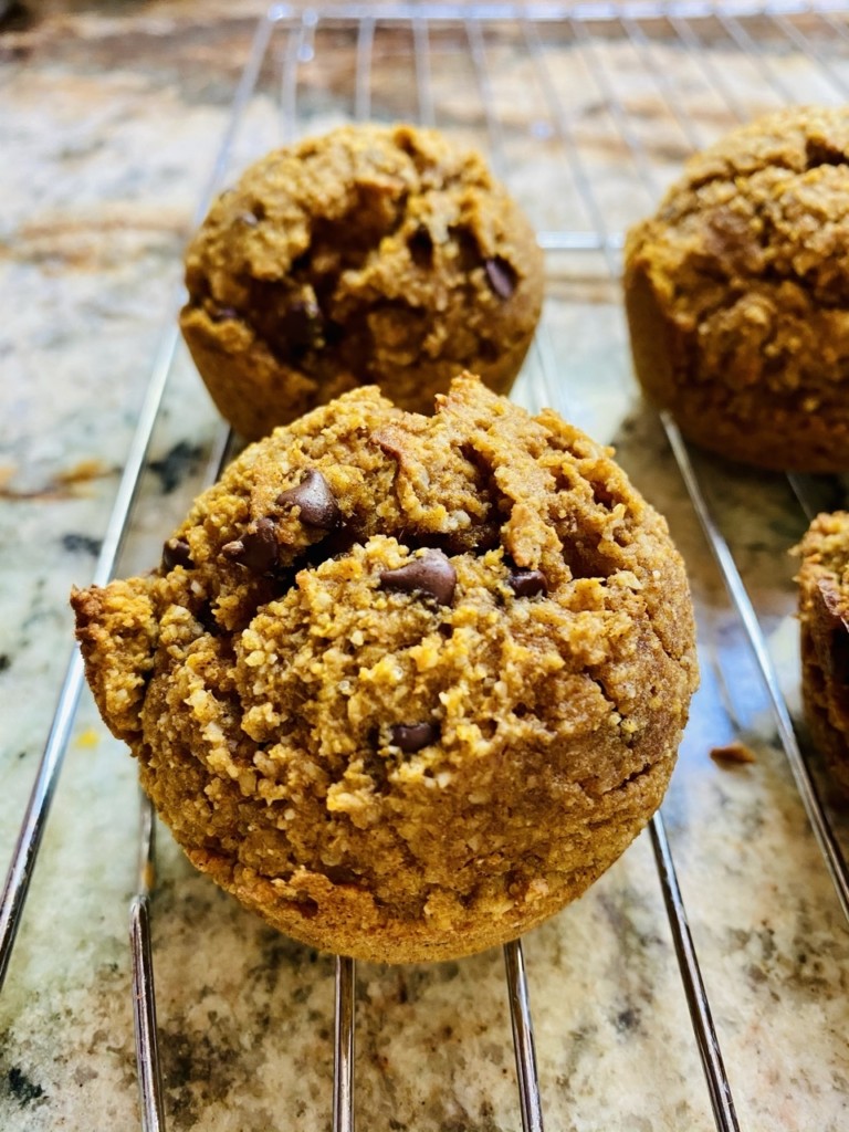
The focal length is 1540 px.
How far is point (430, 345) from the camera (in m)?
0.243
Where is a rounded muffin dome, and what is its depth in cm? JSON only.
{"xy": [405, 674], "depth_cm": 18.1}
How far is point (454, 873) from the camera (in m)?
0.184
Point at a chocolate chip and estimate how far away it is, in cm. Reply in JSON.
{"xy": [423, 577], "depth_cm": 18.5}
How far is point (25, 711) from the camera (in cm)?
24.0
